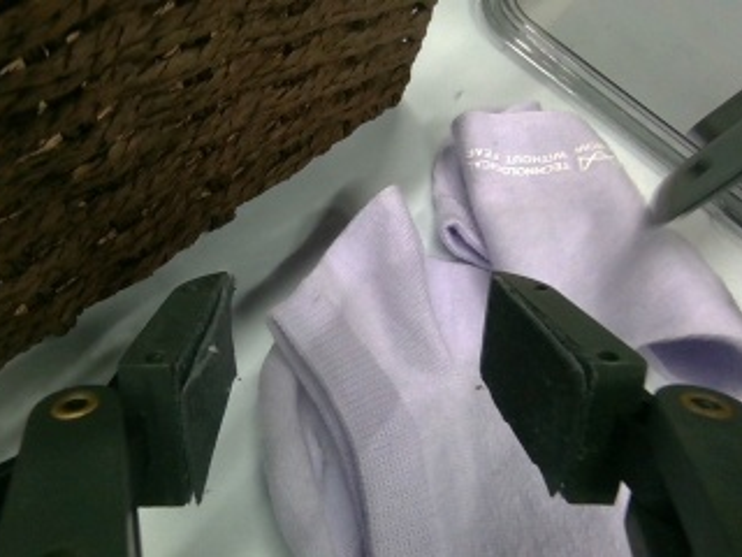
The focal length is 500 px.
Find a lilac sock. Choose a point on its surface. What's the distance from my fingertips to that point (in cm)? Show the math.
Where the fingertips would meet: at (354, 311), depth ≈ 11.4 cm
Lilac sock: at (536, 200), depth ≈ 14.9 cm
Ahead = object depth − fingertip depth = 14.9 − 11.4 = 3.5 cm
Right of the fingertips ≈ 5.7 cm
Down from the fingertips ≈ -3.1 cm
Total distance = √(ahead² + right² + down²) = √(3.5² + 5.7² + (-3.1)²) = 7.4 cm
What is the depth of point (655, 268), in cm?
12.6
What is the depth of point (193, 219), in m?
0.135
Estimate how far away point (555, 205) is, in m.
0.148
